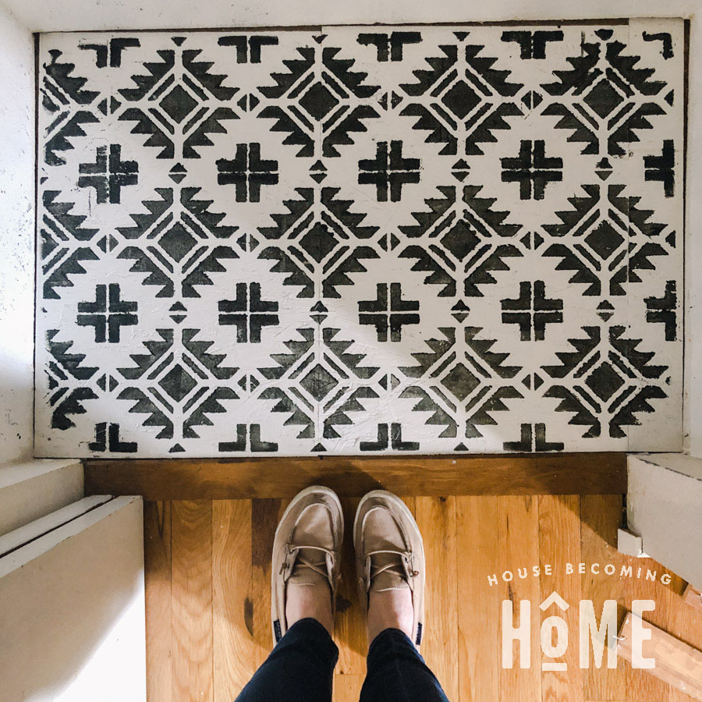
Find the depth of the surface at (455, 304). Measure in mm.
roughly 976 mm
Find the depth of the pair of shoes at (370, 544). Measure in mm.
roughly 953 mm
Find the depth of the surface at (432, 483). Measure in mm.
roughly 974 mm
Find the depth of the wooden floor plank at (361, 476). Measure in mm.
roughly 981 mm
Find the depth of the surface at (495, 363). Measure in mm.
roughly 975 mm
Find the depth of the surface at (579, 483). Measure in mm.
roughly 974 mm
